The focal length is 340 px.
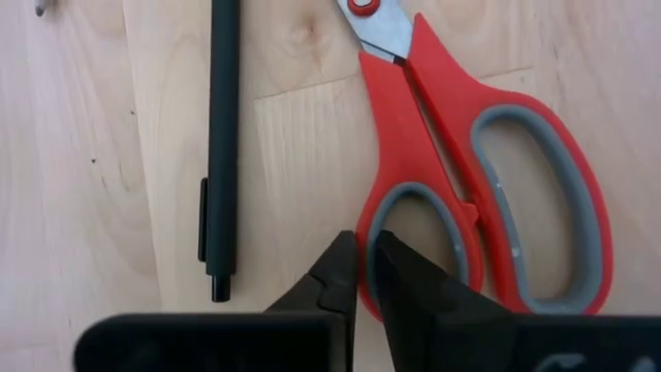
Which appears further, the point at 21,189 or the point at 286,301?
the point at 21,189

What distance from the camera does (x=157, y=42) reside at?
0.090 metres

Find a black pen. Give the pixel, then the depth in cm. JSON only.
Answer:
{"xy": [220, 145], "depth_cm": 8.8}

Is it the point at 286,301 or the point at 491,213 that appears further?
the point at 491,213

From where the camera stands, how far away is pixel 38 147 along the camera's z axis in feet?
0.311

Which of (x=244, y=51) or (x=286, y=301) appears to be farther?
(x=244, y=51)

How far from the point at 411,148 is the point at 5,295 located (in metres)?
0.125

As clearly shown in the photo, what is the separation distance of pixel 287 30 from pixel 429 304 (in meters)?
0.076

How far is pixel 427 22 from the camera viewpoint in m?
0.085

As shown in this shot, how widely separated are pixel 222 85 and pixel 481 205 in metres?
0.074

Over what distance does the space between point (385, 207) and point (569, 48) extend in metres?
0.062

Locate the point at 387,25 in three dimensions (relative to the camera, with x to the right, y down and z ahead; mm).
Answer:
(15, -43, 87)

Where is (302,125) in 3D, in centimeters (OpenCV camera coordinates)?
(-0.8, -1.7, 8.9)

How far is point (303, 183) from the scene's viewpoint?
0.291 ft

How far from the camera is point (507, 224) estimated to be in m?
0.082

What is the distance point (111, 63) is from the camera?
0.300 feet

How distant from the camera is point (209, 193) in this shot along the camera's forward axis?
88mm

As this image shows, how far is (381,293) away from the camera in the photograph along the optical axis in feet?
0.297
